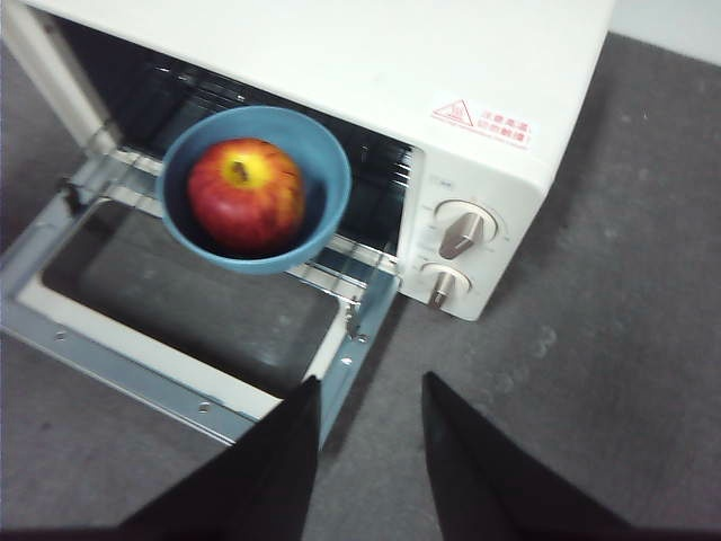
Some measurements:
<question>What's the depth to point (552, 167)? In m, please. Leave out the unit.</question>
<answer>0.245</answer>
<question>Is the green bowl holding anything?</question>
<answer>The bowl is blue, and it holds an apple.</answer>
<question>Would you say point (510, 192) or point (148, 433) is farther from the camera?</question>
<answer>point (148, 433)</answer>
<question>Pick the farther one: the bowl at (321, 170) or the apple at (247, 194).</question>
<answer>bowl</answer>
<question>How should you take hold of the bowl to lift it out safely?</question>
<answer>Grip it gently by the rim and keep it level so that what's inside doesn't roll out.</answer>
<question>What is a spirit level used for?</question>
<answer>It is used to check whether a surface is perfectly horizontal or vertical.</answer>
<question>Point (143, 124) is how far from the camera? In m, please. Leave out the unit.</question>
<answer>0.440</answer>
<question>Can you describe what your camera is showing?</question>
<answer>A white toaster oven stands open on a dark grey surface, with a red and yellow apple in a blue bowl on its rack and my dark gripper fingers in the foreground.</answer>
